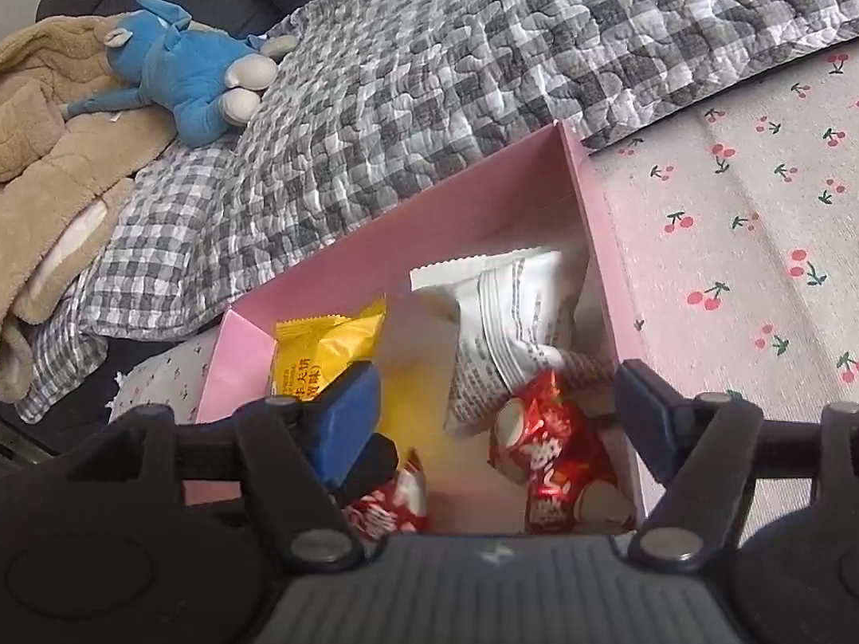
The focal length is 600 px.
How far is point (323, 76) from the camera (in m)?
0.482
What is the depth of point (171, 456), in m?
0.068
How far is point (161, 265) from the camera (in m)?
0.517
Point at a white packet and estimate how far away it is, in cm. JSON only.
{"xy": [510, 303], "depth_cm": 22.1}
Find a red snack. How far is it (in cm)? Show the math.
Location: (546, 443)
Opposite edges: (524, 482), (601, 441)
Apparent size = √((601 − 524)² + (482 − 441)²) = 87 px
Actual size ≈ 2.8 cm
Distance = focal length × actual size / apparent size = 600 × 2.8 / 87 = 19.3 cm
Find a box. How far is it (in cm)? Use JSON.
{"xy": [537, 191], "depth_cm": 30.3}
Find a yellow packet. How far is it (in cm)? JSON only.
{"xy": [315, 349], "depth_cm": 27.0}
